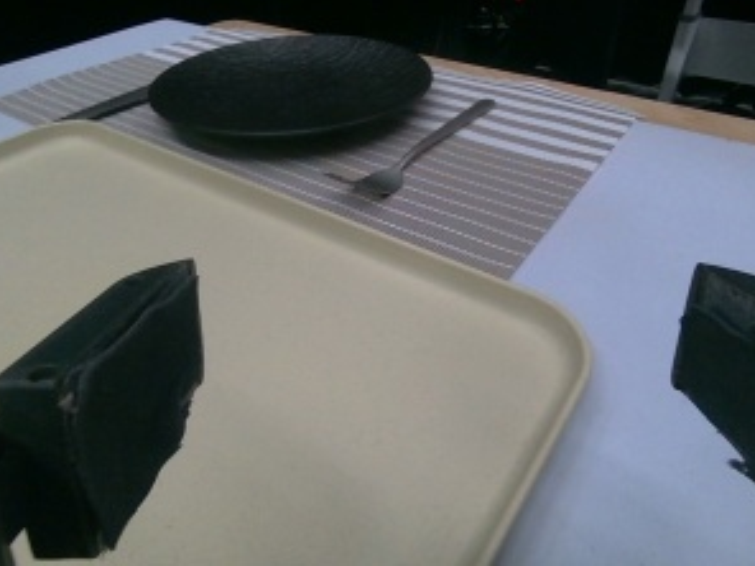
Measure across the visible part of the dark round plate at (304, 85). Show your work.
Real size: about 20.5 cm
Edge pixels: (148, 95), (431, 76)
Size in the image = sqrt((431 - 148)^2 + (95 - 76)^2) = 284 px
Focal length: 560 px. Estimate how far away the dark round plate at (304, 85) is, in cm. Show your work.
Depth = focal length * real size / size in the image = 560 * 20.5 / 284 = 40.4 cm
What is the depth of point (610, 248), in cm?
27.4
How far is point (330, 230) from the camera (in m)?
0.279
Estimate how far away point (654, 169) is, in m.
0.337
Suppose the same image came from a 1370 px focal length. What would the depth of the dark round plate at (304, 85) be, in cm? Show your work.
Depth = focal length * real size / size in the image = 1370 * 20.5 / 284 = 98.9 cm
